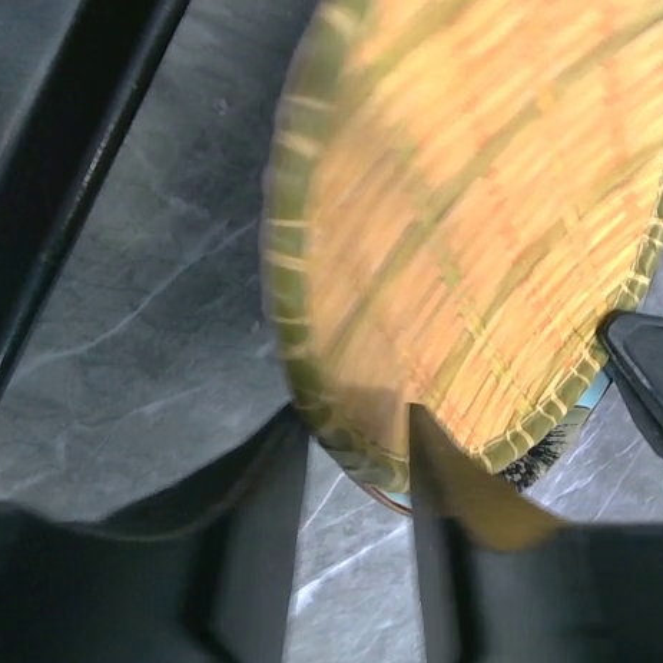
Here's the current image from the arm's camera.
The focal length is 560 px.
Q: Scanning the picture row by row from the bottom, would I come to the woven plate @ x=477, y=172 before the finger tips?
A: no
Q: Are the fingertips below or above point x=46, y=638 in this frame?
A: above
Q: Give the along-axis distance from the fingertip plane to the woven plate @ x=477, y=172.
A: 2.9 inches
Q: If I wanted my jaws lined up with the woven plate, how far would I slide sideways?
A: right 1.4 inches
